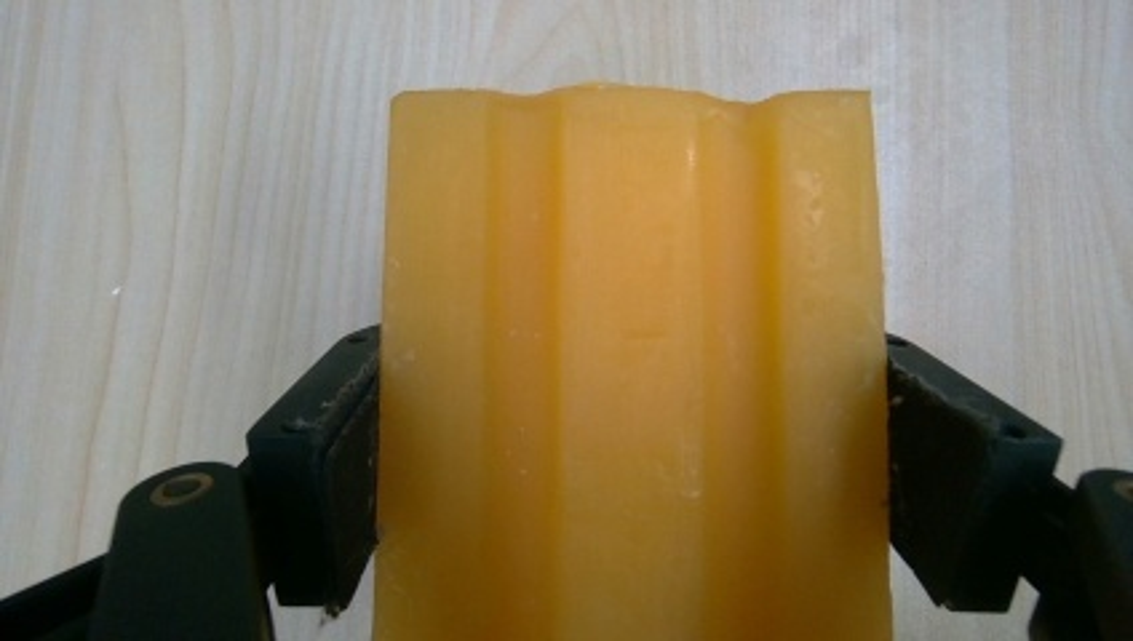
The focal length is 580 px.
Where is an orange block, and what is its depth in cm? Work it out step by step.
Position in the image: (629, 372)
Edge pixels: (383, 363), (885, 363)
Apparent span = 885 - 383 = 502 px
Physical span ≈ 6.7 cm
Depth = focal length · physical span / apparent span = 580 · 6.7 / 502 = 7.7 cm
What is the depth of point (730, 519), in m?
0.074
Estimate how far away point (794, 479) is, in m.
0.075
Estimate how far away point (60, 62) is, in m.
0.179
